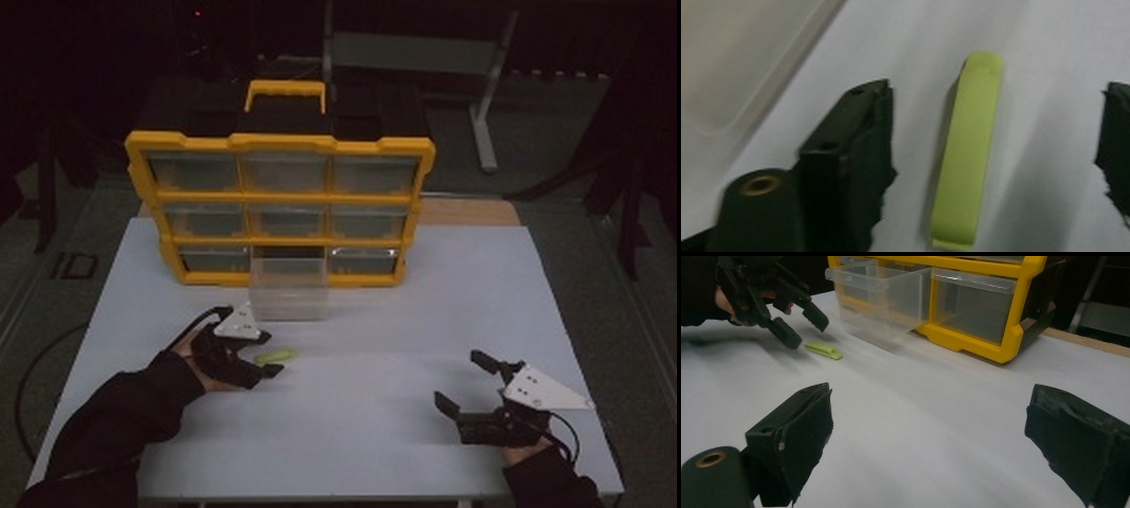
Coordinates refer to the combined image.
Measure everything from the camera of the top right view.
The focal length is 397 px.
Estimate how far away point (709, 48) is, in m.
0.144
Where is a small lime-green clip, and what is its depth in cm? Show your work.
Pixel: (966, 150)
Opposite edges: (947, 251), (981, 51)
Size in pixels = √((981 − 947)² + (251 − 51)²) = 203 px
Physical size ≈ 6.3 cm
Depth = focal length × physical size / size in pixels = 397 × 6.3 / 203 = 12.3 cm
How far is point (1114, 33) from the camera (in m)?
0.147
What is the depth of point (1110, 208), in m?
0.118
